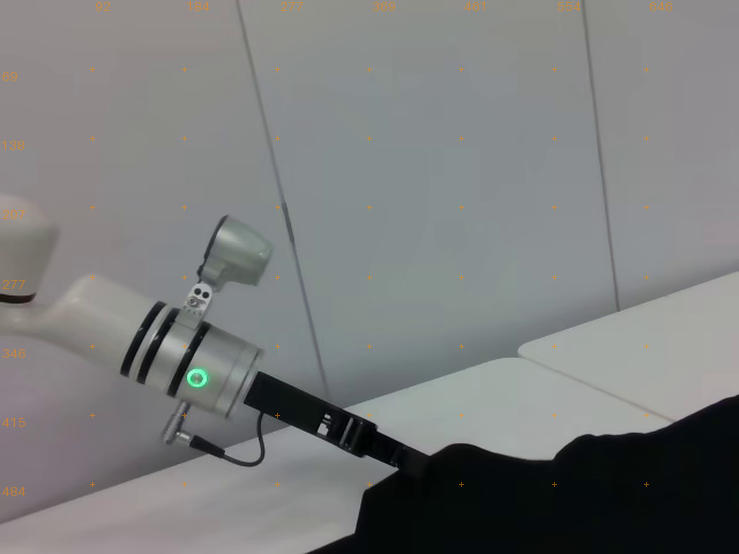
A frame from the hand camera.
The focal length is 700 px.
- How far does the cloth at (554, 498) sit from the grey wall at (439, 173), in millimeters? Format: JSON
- {"result_mm": 420}
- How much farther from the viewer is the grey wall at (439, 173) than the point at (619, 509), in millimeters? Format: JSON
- {"result_mm": 335}
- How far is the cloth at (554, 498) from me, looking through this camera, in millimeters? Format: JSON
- {"result_mm": 496}
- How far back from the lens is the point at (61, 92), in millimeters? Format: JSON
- {"result_mm": 670}
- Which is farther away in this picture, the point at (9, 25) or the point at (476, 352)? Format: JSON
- {"result": "point at (476, 352)"}
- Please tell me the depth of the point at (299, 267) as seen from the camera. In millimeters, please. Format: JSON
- {"result_mm": 777}
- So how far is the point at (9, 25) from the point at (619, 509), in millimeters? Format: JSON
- {"result_mm": 654}
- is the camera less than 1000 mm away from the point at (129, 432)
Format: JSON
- {"result": true}
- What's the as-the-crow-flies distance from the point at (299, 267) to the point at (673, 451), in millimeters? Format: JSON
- {"result_mm": 421}
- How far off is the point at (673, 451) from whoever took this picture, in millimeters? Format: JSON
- {"result_mm": 527}
